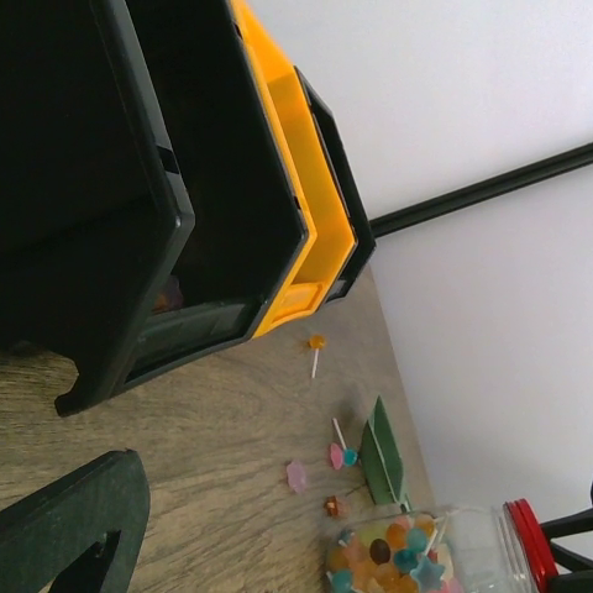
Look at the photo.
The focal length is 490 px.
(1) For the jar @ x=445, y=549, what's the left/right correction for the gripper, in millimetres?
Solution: Should be 48 millimetres to the right.
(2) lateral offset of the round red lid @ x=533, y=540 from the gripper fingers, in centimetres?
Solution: Something like 10.0 centimetres to the right.
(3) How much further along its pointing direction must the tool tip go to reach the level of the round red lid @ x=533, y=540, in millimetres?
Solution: Looks like 132 millimetres.
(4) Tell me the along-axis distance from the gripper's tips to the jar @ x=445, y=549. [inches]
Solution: 5.4 inches ahead.
